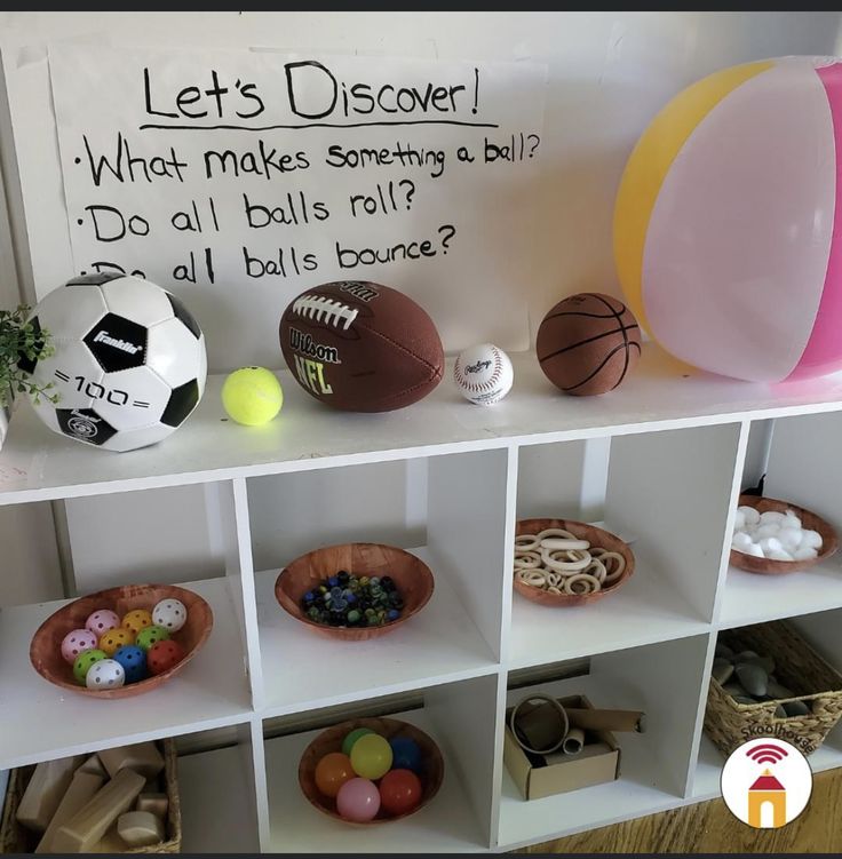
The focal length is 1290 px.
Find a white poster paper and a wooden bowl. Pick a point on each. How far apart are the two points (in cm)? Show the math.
White poster paper: pixel (303, 183), depth ≈ 160.8 cm
Wooden bowl: pixel (119, 605), depth ≈ 168.3 cm
Gap in the image plane ≈ 59.0 cm
Depth gap = 168.3 - 160.8 = 7.5 cm
Total distance = √(gap in the image plane² + depth gap²) = √(59.0² + 7.5²) = 59.5 cm
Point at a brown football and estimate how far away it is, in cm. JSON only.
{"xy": [360, 347], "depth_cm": 145.0}
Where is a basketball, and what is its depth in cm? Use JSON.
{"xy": [588, 343], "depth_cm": 152.2}
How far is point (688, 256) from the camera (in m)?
1.514
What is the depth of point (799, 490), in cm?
191.4
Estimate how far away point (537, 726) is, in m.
1.831
